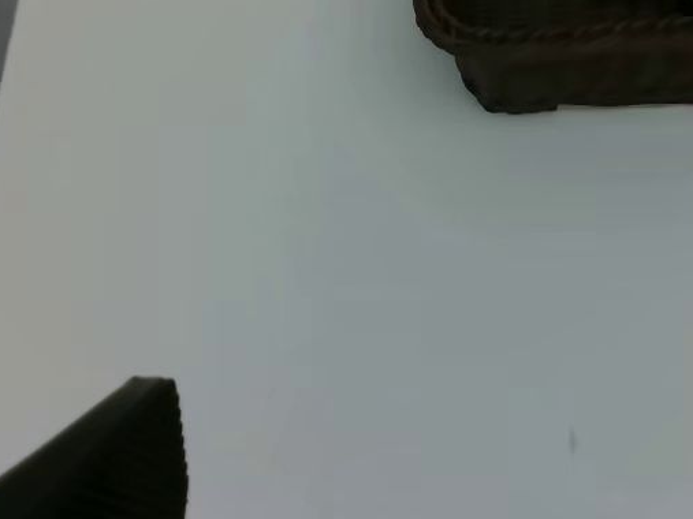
[INFO] fingertip approach offset of the dark basket at (626, 55): 32.6 cm
[INFO] the dark basket at (626, 55) lateral position vs fingertips: right by 10.2 cm
